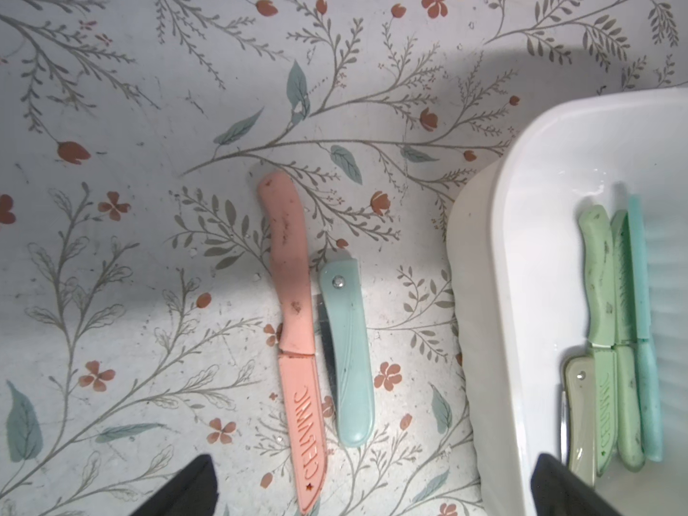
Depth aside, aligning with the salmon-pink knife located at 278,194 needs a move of 5 cm to the left and 6 cm up.
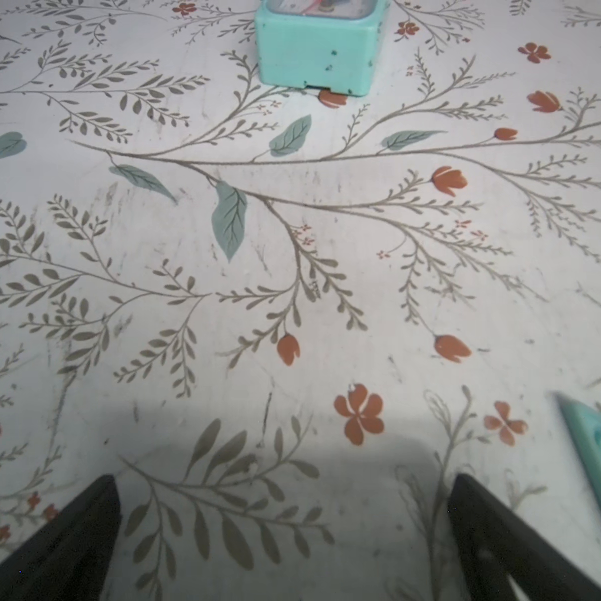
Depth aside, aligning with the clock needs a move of 2 cm to the right and 12 cm up.
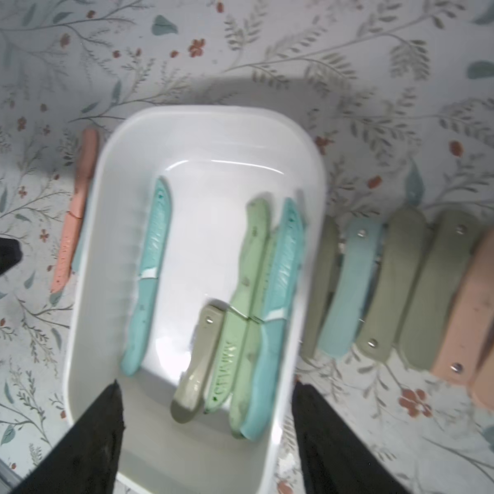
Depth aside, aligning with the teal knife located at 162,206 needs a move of 5 cm to the left and 0 cm up.
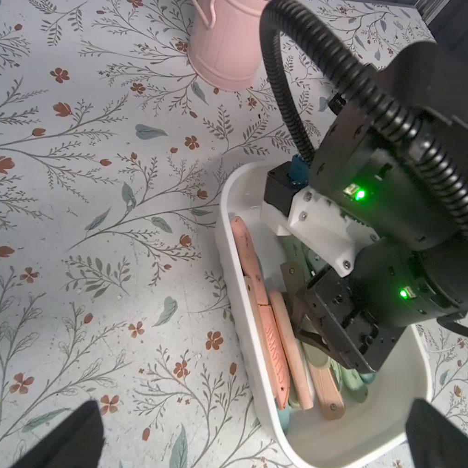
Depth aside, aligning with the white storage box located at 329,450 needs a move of 6 cm to the right and 17 cm down.
